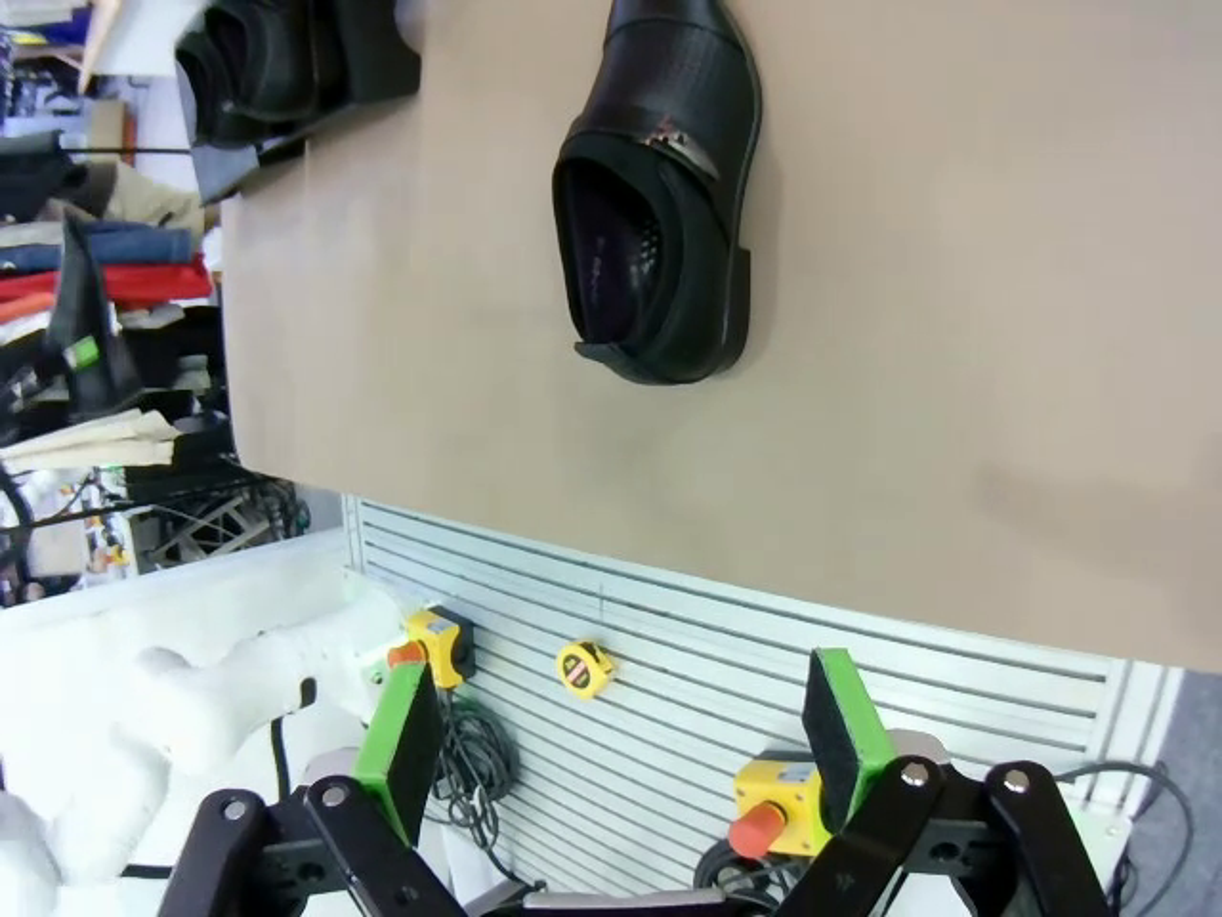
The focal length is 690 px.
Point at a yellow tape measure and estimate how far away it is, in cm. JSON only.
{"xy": [583, 667], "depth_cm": 70.1}
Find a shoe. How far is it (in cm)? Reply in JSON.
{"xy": [652, 172], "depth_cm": 31.4}
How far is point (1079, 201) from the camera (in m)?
0.259
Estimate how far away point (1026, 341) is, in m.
0.292
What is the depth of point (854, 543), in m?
0.371
